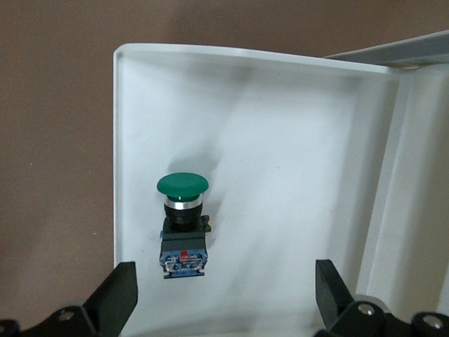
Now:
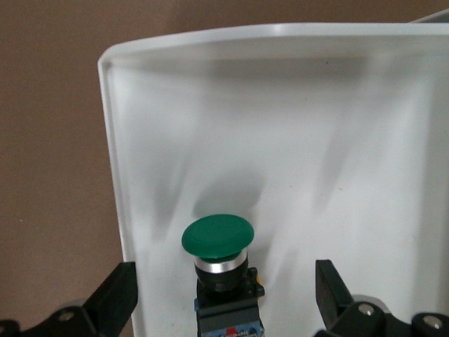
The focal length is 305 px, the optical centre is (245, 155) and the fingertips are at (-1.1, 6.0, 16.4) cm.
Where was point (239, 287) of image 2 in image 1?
[193, 223]
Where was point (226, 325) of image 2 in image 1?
[181, 248]
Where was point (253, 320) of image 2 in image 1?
[200, 248]
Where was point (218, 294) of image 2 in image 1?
[178, 225]
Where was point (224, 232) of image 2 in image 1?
[188, 182]
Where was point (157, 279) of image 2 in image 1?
[135, 213]
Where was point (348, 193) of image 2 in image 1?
[284, 171]
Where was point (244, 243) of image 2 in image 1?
[201, 190]
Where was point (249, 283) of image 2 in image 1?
[202, 223]
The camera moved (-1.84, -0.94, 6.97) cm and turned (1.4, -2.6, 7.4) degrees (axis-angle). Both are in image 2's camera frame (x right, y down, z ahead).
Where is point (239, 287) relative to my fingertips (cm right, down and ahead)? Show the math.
In image 1: (193, 223)
Lens distortion: small
Without the rotation = (193, 223) rotated by (-1.4, 2.6, -7.4) degrees = (216, 236)
Disparity in y = 236 - 287 = -51 px
Pixels from centre = 236 - 155 = 81 px
Depth = (focal length * move down - pixels from centre * move ahead) / disparity = (305 * (-0.94) - 81 * 6.97) / (-51) = (-286.7 - 564.57) / (-51) = -851.27 / (-51) = 16.7 cm
Right of the camera = (x - centre x) * depth / focal length = (239 - 245) * 16.7 / 305 = -0.3 cm
Down from the camera = (y - centre y) * depth / focal length = (287 - 155) * 16.7 / 305 = 7.2 cm
From the fingertips = (right, down, depth) - fingertips = (-0.3, 7.2, 16.7) - (-1.1, 6.0, 16.4) = (0.8, 1.2, 0.3) cm
Between the fingers? maybe
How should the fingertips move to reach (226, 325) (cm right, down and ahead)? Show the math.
In image 1: (181, 248)
Lens distortion: small
Without the rotation = (181, 248) rotated by (-1.4, 2.6, -7.4) degrees = (208, 262)
Disparity in y = 262 - 325 = -63 px
Pixels from centre = 262 - 155 = 107 px
Depth = (focal length * move down - pixels from centre * move ahead) / disparity = (305 * (-0.94) - 107 * 6.97) / (-63) = (-286.7 - 745.79) / (-63) = -1032.49 / (-63) = 16.4 cm
Right of the camera = (x - centre x) * depth / focal length = (226 - 245) * 16.4 / 305 = -1.0 cm
Down from the camera = (y - centre y) * depth / focal length = (325 - 155) * 16.4 / 305 = 9.1 cm
From the fingertips = (right, down, depth) - fingertips = (-1.0, 9.1, 16.4) - (-1.1, 6.0, 16.4) = (0.1, 3.1, 0.0) cm
Between the fingers? no
